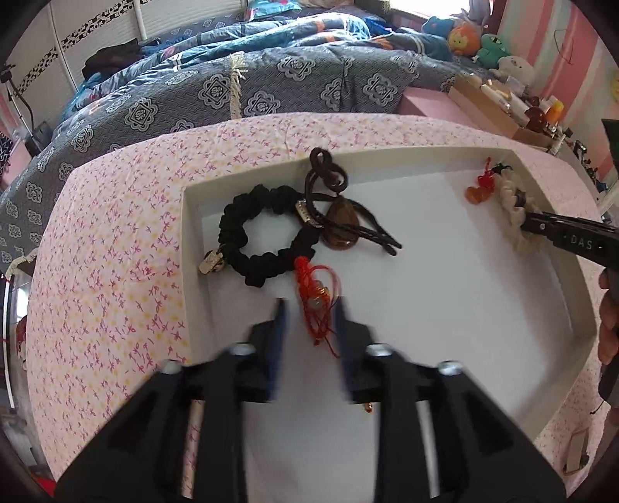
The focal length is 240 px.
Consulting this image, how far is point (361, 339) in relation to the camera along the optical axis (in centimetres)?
8.4

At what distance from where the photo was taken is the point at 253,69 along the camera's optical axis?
15.00 inches

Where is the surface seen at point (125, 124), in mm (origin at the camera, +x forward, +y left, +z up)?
(351, 397, 265)

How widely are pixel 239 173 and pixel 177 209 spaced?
0.07m

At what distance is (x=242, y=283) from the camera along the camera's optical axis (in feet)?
0.46

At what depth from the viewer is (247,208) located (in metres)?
0.14

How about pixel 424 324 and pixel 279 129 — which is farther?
pixel 279 129

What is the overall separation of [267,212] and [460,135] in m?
0.26

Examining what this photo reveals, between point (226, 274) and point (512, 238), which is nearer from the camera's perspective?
point (226, 274)

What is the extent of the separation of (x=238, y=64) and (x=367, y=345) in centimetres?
54.8

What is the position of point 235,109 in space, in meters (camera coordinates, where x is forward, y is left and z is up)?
(0.437, 0.159, 0.296)

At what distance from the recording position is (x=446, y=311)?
137 millimetres

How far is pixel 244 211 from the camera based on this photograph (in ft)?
0.46

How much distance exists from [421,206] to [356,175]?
0.06 metres

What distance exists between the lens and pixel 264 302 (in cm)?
13.6

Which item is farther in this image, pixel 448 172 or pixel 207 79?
pixel 207 79

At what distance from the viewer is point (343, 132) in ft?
0.70

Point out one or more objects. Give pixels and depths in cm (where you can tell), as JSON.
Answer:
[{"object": "shallow white tray", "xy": [194, 240], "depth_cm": 13.4}, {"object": "black scrunchie", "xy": [263, 240], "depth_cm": 15.4}, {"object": "red cord bracelet", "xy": [315, 298]}, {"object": "pink flowered cloth", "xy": [116, 252], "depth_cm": 14.7}, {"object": "brown pendant", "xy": [342, 226], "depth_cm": 14.4}]
